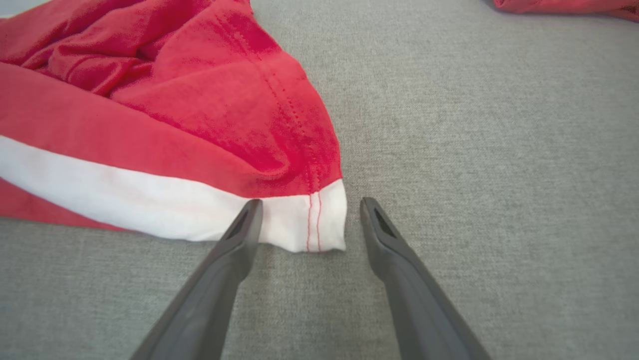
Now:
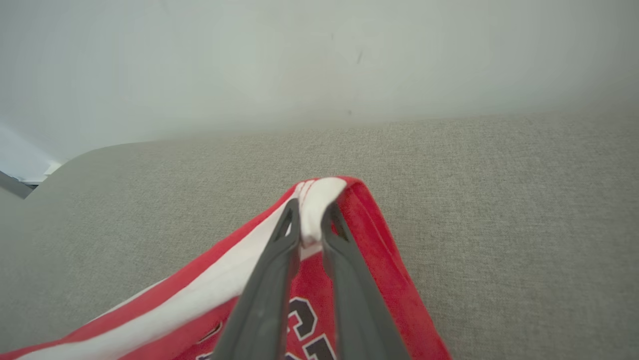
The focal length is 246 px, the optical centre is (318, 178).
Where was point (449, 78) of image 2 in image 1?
out of view
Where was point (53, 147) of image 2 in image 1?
out of view
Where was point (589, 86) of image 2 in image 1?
out of view
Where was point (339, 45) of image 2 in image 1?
out of view
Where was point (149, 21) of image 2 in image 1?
out of view
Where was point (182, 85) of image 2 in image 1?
out of view
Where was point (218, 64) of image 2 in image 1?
out of view
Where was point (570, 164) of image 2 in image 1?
out of view
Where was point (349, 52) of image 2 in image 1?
out of view
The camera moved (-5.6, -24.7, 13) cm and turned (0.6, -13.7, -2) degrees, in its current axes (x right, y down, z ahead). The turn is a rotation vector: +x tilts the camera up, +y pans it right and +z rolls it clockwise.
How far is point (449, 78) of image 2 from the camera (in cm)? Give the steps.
In image 1: out of view, so can't triangulate
Depth ≈ 33.2 cm
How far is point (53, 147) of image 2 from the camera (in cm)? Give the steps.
In image 1: out of view, so can't triangulate
Depth ≈ 74.7 cm
